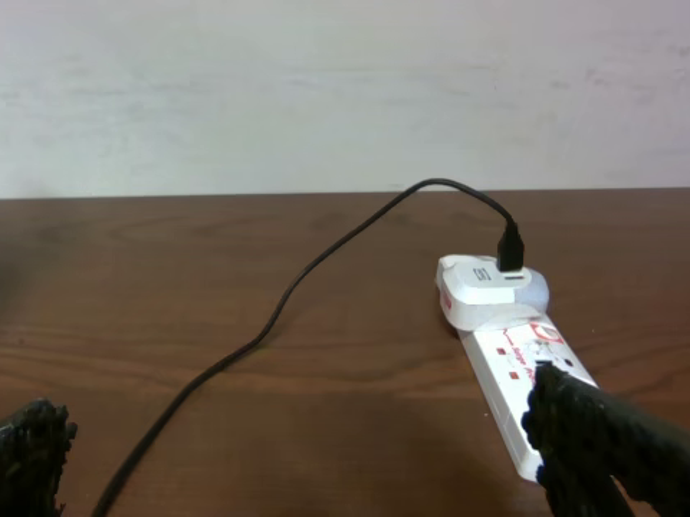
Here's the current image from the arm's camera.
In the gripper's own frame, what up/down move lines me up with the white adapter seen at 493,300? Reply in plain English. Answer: For the arm to point straight at the white adapter seen at 493,300, its up/down shift in the gripper frame is 3.4 in down.
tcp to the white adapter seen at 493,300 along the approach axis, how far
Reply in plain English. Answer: The white adapter seen at 493,300: 7.9 in.
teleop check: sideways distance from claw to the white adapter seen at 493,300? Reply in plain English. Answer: For the white adapter seen at 493,300: 5.7 in to the right.
